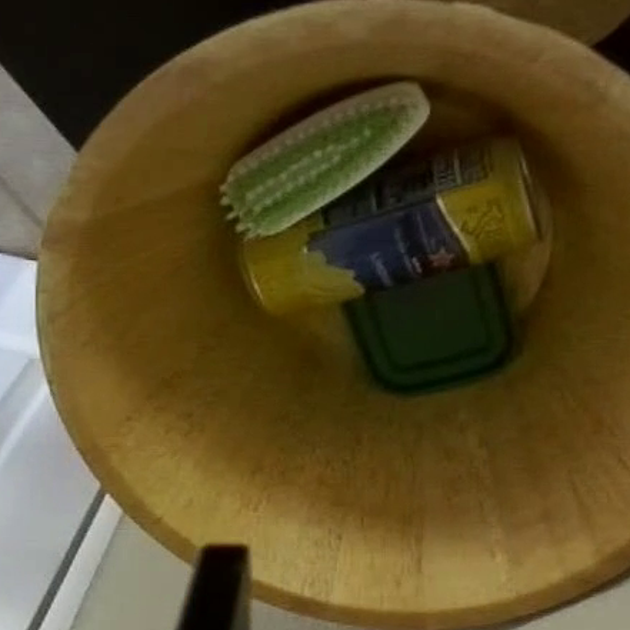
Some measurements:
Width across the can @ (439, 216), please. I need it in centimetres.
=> About 5.3cm.
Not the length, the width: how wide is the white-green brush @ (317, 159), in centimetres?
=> About 3.7cm.
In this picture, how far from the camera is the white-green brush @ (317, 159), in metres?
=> About 0.480m.
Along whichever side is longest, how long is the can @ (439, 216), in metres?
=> About 0.147m.
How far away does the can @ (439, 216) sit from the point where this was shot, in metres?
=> About 0.496m.
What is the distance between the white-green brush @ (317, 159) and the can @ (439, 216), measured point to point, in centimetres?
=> About 6.3cm.
